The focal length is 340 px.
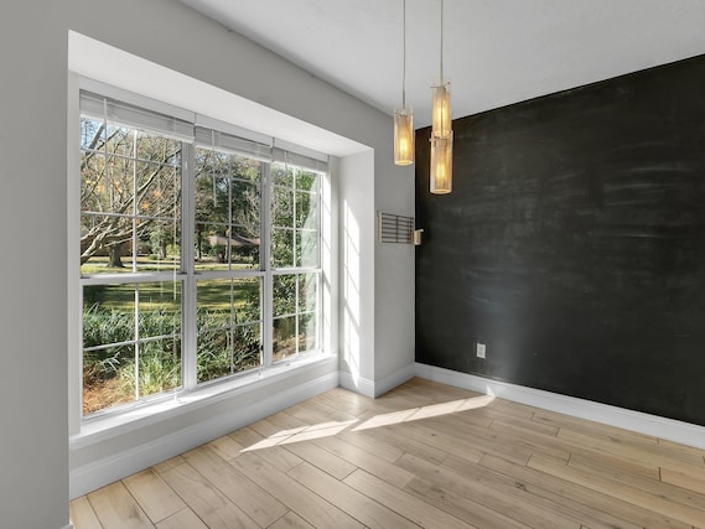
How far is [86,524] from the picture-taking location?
5.54 ft

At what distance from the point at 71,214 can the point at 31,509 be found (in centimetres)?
136

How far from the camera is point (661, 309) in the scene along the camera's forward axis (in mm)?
2456

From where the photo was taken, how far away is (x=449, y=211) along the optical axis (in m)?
3.47

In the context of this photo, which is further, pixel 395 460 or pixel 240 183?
pixel 240 183

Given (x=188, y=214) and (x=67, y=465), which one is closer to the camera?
(x=67, y=465)

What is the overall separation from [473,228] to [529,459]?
1.94 meters

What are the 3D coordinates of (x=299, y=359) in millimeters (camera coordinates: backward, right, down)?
(-3239, -498, 895)

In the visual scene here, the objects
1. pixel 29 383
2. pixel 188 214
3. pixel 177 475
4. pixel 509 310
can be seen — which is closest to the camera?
pixel 29 383

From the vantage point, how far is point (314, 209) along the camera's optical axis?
3.39 metres

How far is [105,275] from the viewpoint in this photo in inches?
82.6

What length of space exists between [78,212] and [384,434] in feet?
7.88

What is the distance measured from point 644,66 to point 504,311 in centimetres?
209

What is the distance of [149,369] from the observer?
2.31 metres

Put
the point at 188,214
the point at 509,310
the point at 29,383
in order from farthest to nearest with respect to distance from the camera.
the point at 509,310, the point at 188,214, the point at 29,383

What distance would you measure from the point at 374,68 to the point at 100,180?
1.94 metres

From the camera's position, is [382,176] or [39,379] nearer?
[39,379]

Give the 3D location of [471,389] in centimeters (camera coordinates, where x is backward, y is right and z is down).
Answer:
(-333, 115, 121)

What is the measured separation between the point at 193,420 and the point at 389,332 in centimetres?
182

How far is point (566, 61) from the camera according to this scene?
2381 millimetres

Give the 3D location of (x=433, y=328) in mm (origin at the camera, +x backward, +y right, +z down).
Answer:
(-3586, 841, 672)

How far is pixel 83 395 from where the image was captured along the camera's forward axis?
6.71ft

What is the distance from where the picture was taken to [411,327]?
3.70 metres
